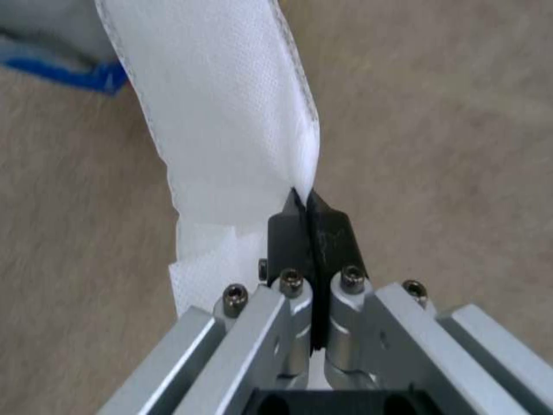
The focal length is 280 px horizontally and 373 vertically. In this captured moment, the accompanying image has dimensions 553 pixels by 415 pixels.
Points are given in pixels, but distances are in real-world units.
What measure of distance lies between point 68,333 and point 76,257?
6.5 centimetres

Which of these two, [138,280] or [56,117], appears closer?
[138,280]

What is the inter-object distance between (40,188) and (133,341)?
205 mm

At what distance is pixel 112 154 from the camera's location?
1.233 feet

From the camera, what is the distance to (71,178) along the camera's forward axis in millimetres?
365

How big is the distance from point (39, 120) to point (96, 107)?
0.256 ft

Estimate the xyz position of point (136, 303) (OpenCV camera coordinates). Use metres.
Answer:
(-0.153, 0.081, 0.310)

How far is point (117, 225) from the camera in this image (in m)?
0.342

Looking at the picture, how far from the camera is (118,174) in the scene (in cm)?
36.6

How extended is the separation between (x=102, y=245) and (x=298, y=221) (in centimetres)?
30.5

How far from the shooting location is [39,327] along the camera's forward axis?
0.995 feet

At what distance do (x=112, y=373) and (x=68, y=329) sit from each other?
0.211ft

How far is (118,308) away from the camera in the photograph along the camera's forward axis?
308 millimetres

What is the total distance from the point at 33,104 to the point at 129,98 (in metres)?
0.139

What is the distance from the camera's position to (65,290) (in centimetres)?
31.6

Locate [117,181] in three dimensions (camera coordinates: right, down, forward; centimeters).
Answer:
(-20.2, -2.2, 36.2)

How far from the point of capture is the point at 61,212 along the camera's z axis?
1.144 ft

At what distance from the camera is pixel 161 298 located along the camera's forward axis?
1.022ft

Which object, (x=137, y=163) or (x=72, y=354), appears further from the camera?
(x=137, y=163)

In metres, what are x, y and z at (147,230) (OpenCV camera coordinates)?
(-0.154, 0.023, 0.338)

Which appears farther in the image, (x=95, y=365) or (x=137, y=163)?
(x=137, y=163)
